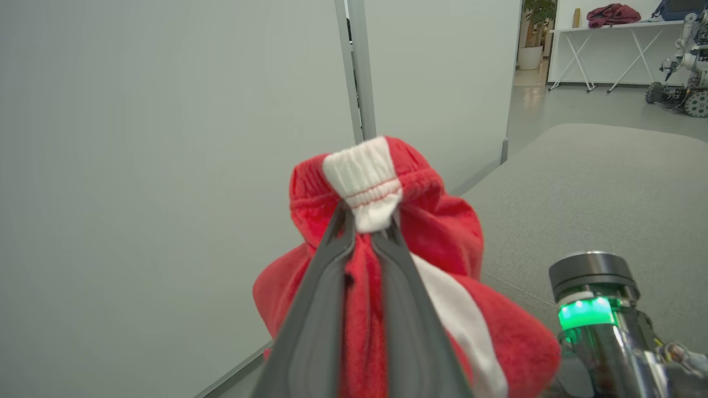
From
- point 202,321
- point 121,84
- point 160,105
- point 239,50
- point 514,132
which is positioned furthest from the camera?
point 514,132

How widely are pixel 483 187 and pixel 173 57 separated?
77.9cm

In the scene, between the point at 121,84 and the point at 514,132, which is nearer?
the point at 121,84

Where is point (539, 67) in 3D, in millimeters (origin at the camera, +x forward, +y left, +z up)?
(4430, -3083, 2052)

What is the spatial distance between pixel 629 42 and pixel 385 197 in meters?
4.52

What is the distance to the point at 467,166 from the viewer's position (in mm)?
1236

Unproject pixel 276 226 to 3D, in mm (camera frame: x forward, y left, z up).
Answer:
(650, 190, -88)

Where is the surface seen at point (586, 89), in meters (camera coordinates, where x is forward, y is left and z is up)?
(3.393, -2.989, 1.307)

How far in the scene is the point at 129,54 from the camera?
1.258 feet

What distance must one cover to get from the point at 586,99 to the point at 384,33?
3.60 meters

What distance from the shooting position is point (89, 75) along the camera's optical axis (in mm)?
360

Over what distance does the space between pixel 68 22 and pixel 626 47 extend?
4597mm

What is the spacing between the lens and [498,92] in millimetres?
1255

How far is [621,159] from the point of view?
0.78m

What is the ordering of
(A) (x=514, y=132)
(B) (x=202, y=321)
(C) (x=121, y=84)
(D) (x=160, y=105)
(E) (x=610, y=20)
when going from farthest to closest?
(E) (x=610, y=20)
(A) (x=514, y=132)
(B) (x=202, y=321)
(D) (x=160, y=105)
(C) (x=121, y=84)

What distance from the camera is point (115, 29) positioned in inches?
14.27

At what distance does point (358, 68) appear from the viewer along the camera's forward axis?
695 mm

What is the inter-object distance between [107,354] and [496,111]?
1569 mm

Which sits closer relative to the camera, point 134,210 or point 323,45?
point 134,210

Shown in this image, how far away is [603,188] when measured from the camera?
2.145ft

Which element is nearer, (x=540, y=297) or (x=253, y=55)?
(x=540, y=297)

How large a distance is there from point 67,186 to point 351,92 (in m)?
0.58

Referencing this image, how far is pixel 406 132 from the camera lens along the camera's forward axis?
0.89m
